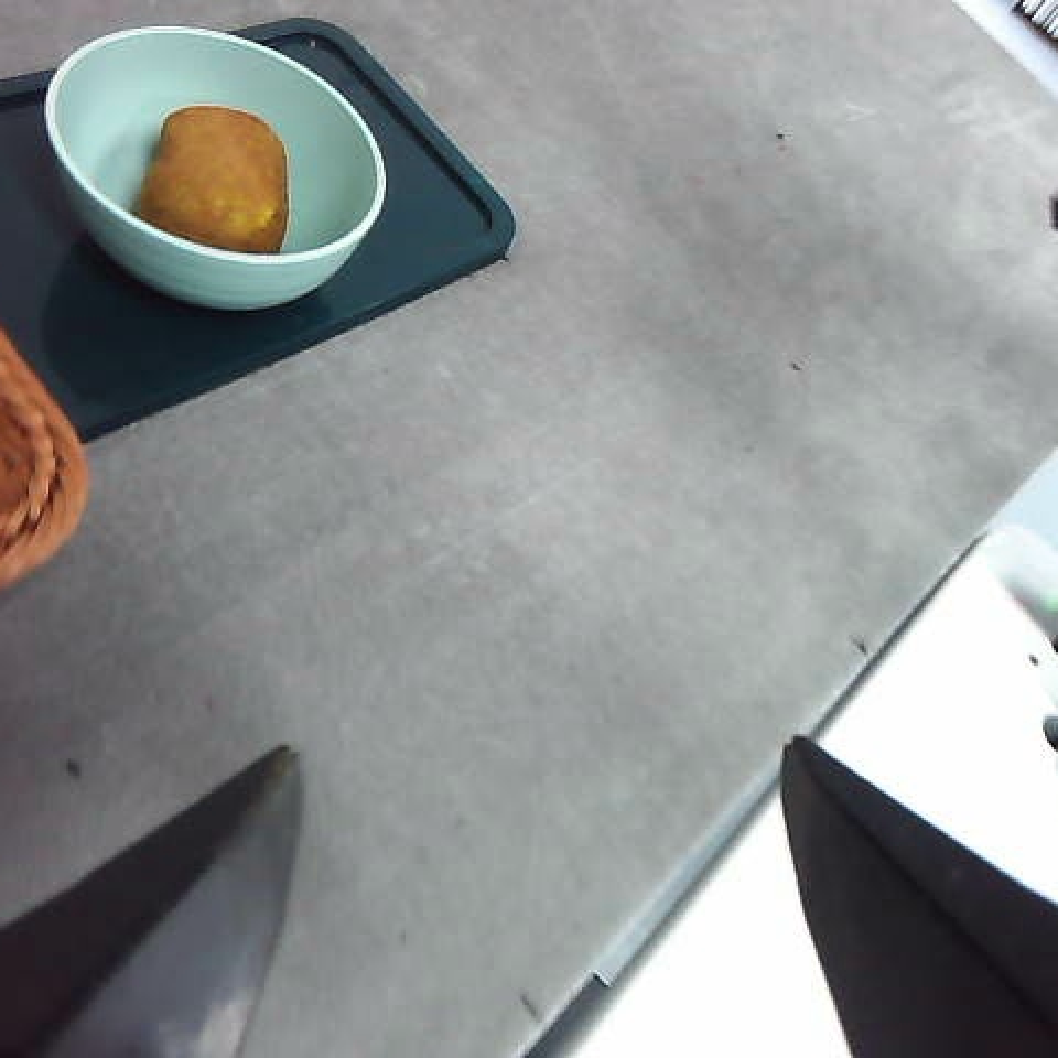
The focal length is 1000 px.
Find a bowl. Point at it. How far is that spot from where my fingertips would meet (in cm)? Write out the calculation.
Where the fingertips would meet: pixel (553, 771), depth ≈ 12.3 cm
Bowl: pixel (115, 89), depth ≈ 39.0 cm
Ahead = object depth - fingertip depth = 39.0 - 12.3 = 26.7 cm
Right of the fingertips ≈ -16.7 cm
Down from the fingertips ≈ -20.1 cm
Distance = √(ahead² + right² + down²) = √(26.7² + (-16.7)² + (-20.1)²) = 37.4 cm
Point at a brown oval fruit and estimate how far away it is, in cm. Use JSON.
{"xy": [217, 175], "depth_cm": 37.5}
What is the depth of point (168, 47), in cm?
39.5
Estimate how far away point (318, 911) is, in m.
0.310
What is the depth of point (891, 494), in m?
0.511
